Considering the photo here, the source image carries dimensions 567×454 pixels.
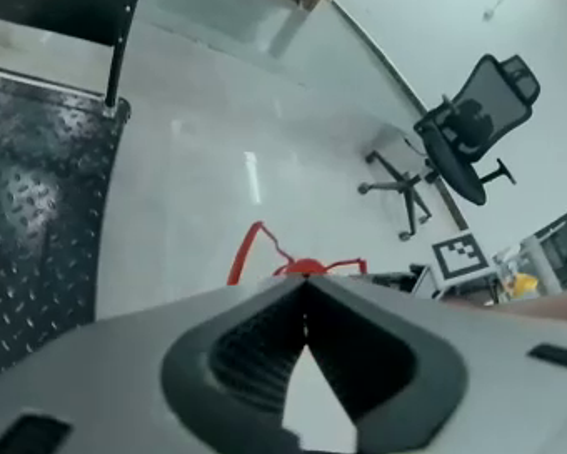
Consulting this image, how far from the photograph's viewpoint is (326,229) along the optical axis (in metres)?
1.19

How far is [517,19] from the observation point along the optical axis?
4.037ft

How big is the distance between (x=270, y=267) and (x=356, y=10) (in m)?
4.21

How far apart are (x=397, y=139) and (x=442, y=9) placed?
2.06 m

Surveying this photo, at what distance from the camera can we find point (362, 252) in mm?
1249

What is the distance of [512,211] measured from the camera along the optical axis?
5.471 feet

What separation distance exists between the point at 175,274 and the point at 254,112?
2.818 ft

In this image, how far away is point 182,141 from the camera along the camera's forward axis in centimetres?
96.1

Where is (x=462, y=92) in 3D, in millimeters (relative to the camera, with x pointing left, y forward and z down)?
(-1101, 1154, -758)

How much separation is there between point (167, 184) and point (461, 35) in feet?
10.00

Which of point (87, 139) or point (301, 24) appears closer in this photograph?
point (87, 139)

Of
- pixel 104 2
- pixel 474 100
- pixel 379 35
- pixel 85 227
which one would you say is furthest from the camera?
pixel 379 35

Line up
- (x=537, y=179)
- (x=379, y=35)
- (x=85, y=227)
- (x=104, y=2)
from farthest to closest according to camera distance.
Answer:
(x=379, y=35)
(x=537, y=179)
(x=85, y=227)
(x=104, y=2)

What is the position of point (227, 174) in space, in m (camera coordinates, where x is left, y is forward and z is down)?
(0.234, 1.022, -0.210)

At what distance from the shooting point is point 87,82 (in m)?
0.78

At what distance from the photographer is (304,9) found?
2032 mm

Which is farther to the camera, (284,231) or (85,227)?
(284,231)

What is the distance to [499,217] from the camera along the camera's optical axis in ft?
5.82

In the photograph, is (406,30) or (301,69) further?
(406,30)

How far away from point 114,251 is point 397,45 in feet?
11.50

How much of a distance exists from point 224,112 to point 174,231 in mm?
641

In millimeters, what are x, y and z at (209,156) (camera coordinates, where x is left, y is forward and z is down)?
(314, 1007, -284)

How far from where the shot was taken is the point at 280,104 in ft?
3.89
